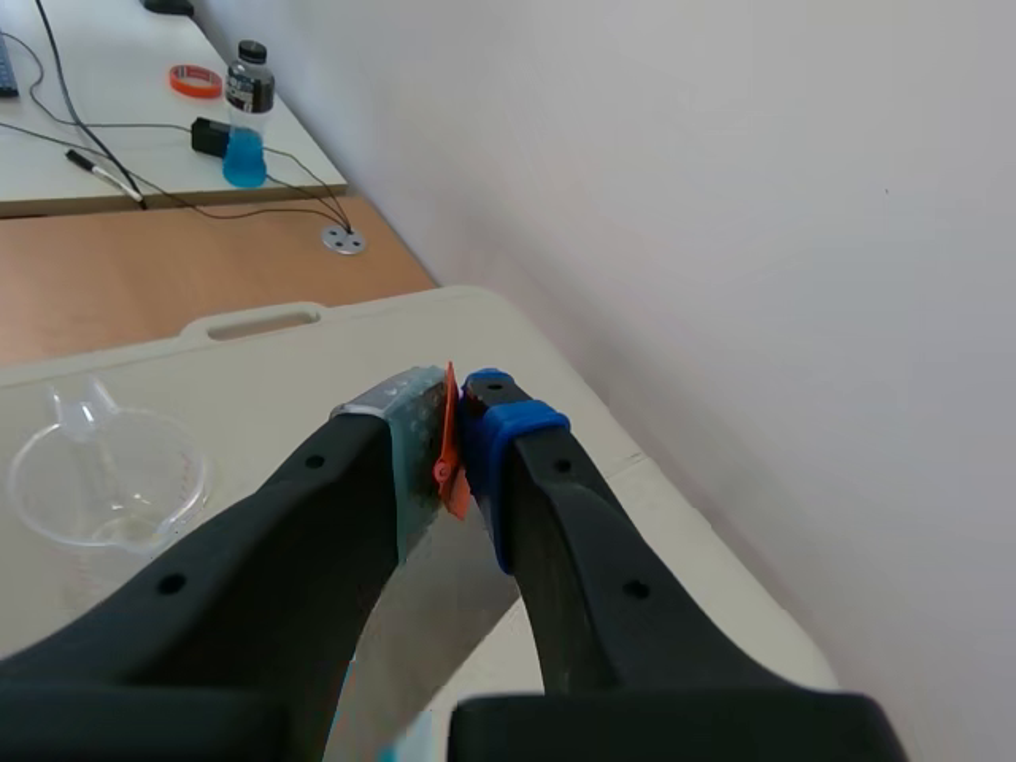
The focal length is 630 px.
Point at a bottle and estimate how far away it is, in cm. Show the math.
Location: (251, 80)
Endpoints: (247, 186), (251, 40)
Apparent span = √((251 − 247)² + (186 − 40)²) = 146 px
Actual span ≈ 22.3 cm
Distance = focal length × actual span / apparent span = 630 × 22.3 / 146 = 96.2 cm
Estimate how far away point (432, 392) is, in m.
0.117
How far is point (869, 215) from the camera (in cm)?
54.1
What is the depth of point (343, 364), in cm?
56.0
